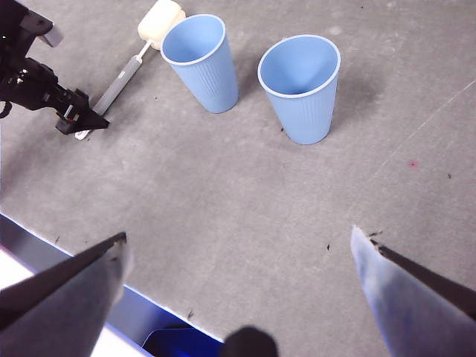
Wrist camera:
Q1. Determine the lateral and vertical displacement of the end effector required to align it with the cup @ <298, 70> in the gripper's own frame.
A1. right by 0.064 m, up by 0.048 m

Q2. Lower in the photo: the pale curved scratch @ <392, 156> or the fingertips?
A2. the fingertips

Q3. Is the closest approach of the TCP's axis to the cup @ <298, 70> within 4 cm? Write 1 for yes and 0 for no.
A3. 0

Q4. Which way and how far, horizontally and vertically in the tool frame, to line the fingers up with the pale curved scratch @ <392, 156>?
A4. right by 0.168 m, down by 0.043 m

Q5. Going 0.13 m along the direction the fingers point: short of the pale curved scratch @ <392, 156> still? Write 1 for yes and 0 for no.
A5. 1

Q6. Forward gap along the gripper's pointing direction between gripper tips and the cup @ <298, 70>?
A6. roughly 0.289 m

